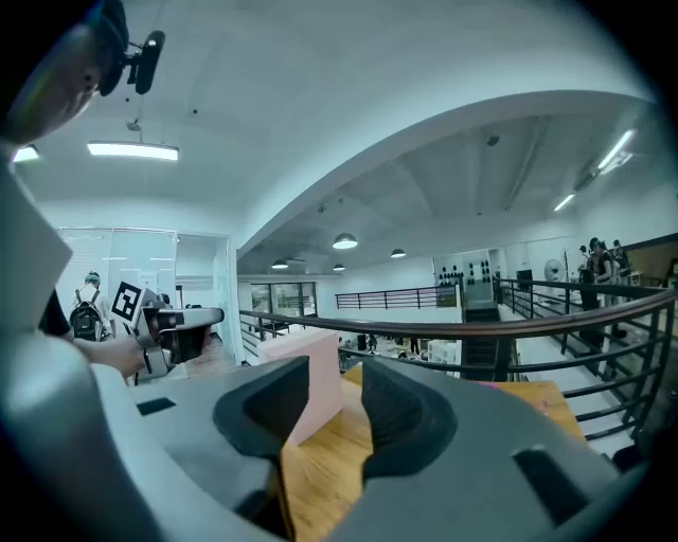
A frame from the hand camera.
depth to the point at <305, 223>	4.76m
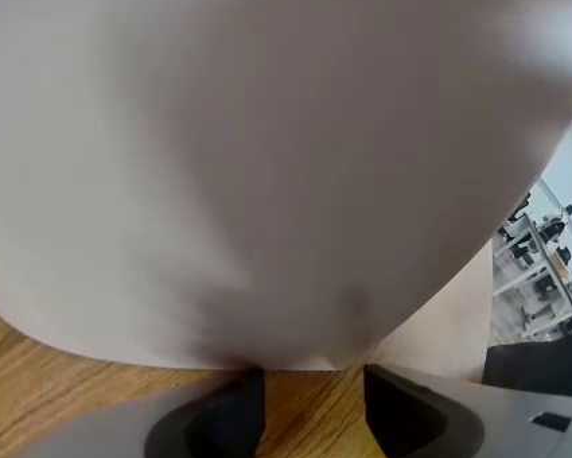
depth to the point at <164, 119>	0.10m
